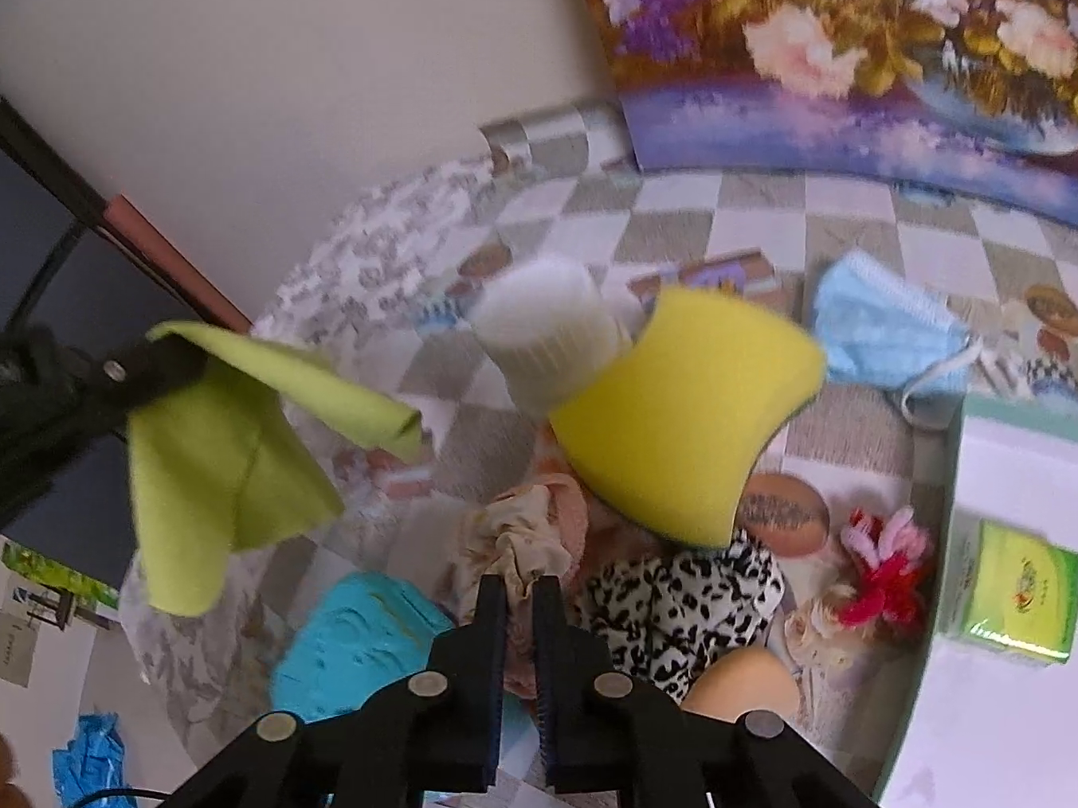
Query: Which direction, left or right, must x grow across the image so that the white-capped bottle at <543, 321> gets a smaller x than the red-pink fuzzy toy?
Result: right
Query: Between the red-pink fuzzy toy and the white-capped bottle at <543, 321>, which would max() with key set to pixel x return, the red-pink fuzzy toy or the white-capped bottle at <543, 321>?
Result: the red-pink fuzzy toy
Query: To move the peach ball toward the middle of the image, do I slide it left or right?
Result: left
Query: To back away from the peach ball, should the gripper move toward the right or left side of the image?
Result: left
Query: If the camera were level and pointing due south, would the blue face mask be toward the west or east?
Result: west
